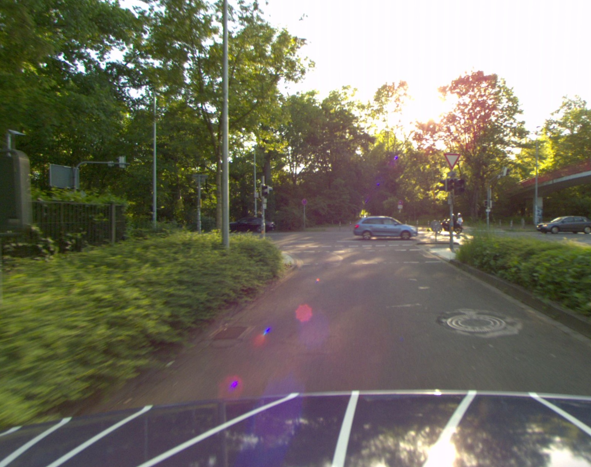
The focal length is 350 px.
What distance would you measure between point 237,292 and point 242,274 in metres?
0.90

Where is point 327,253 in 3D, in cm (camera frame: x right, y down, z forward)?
(160, 91, 1636)

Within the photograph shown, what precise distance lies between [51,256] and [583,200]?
51674 millimetres

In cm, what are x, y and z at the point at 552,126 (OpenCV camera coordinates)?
(4187, -1745, 4928)

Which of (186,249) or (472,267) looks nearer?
(186,249)

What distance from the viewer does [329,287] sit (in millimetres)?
8466

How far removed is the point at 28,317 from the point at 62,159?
4091 cm

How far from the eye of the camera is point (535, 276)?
5.40m

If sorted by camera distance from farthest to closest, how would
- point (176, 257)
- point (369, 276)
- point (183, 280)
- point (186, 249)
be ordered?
point (369, 276) > point (186, 249) > point (176, 257) > point (183, 280)

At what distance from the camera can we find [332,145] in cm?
4893

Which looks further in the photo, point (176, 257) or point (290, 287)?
point (290, 287)

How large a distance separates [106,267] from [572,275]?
7.27 m

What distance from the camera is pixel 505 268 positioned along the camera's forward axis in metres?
6.61

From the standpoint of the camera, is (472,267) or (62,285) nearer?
(62,285)

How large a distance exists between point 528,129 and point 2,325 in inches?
1832

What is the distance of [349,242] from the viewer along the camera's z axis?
20.1 meters

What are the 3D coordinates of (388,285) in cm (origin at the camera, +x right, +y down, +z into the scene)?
(235, 129, 834)

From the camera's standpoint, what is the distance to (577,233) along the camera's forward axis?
23.2m

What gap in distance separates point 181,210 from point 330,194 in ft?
64.0

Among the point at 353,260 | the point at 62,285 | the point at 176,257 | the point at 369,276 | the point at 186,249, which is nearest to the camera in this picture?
the point at 62,285

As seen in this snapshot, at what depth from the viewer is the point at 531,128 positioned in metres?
36.1

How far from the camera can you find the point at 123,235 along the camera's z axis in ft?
40.6

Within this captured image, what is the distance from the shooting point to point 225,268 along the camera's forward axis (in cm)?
693
